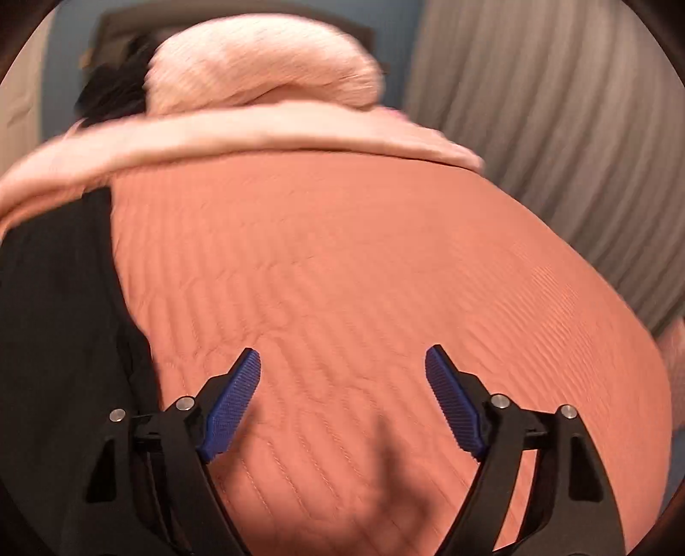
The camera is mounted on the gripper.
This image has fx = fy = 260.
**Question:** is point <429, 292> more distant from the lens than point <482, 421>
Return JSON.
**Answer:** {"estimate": true}

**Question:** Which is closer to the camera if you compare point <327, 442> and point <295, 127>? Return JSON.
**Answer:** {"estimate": "point <327, 442>"}

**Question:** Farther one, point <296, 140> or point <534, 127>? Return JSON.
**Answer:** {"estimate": "point <534, 127>"}

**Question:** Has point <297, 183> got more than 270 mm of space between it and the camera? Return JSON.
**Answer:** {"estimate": true}

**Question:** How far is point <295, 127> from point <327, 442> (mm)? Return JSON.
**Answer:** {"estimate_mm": 555}

